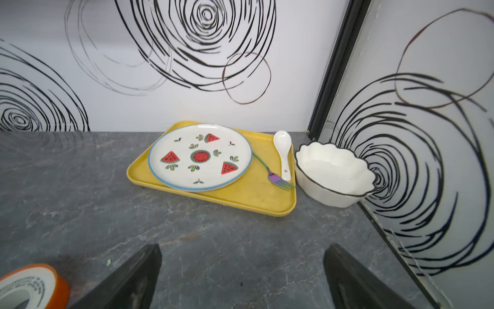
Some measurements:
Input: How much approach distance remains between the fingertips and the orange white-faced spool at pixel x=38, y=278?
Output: 4.1 centimetres
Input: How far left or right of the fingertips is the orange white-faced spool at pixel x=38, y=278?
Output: left by 21.0 centimetres
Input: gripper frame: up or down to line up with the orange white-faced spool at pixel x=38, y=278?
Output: down
